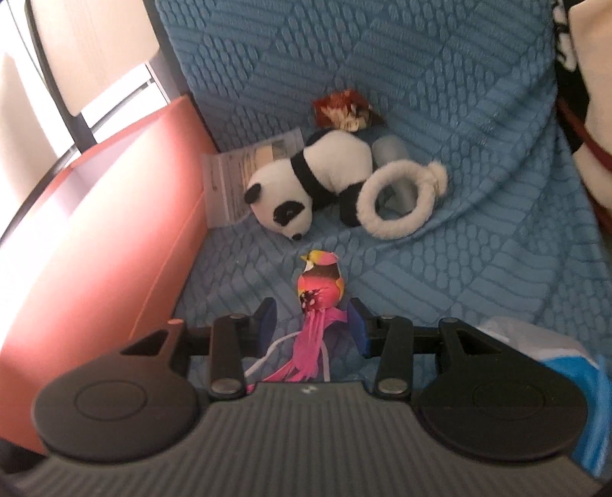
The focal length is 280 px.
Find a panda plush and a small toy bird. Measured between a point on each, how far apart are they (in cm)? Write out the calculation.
Panda plush: pixel (283, 194), depth ≈ 21.3 cm
Small toy bird: pixel (319, 283), depth ≈ 15.2 cm
Offset in the image plane ≈ 6.4 cm
Depth offset = 21.3 − 15.2 = 6.1 cm
Straight-line distance = √(offset in the image plane² + depth offset²) = √(6.4² + 6.1²) = 8.8 cm
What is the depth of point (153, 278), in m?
0.206
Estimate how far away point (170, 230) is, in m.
0.229
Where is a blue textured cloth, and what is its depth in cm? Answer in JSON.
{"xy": [459, 76], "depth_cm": 18.4}
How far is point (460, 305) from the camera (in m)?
0.155
